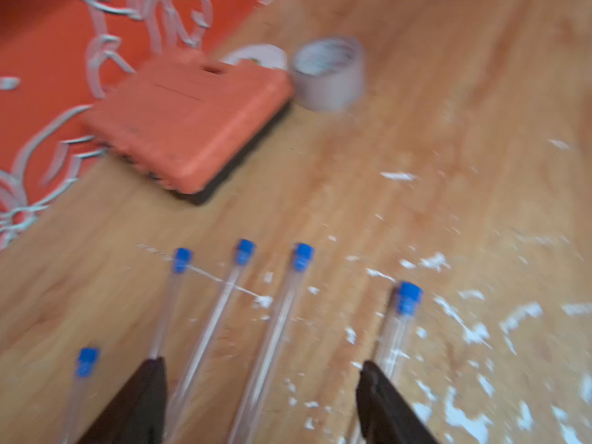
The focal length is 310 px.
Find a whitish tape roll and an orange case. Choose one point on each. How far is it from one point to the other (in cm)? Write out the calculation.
Whitish tape roll: pixel (327, 70), depth ≈ 39.0 cm
Orange case: pixel (185, 112), depth ≈ 38.8 cm
Difference in the image plane ≈ 18.4 cm
Depth difference = 39.0 - 38.8 = 0.2 cm
Distance = √(difference in the image plane² + depth difference²) = √(18.4² + 0.2²) = 18.4 cm
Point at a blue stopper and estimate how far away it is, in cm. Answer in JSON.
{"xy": [302, 250], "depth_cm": 28.3}
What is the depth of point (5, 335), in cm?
33.5
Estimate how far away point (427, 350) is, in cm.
21.9
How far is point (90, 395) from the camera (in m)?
0.269
